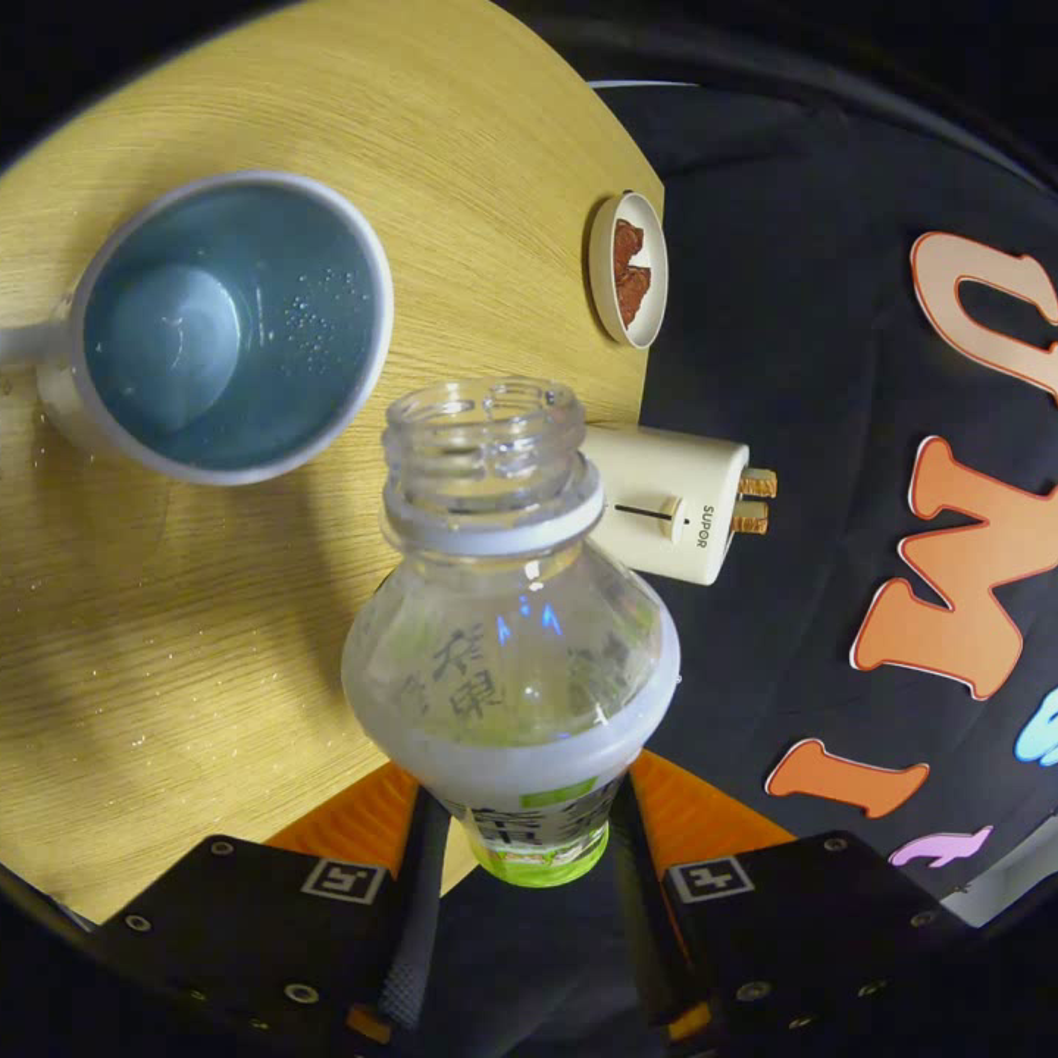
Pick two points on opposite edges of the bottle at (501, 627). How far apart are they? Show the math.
True size ≈ 6.0 cm
Opposite edges: (367, 602), (678, 660)
Apparent size = √((678 − 367)² + (660 − 602)²) = 316 px
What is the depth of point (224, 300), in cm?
12.6
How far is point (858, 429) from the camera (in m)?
0.503
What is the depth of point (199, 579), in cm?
17.8
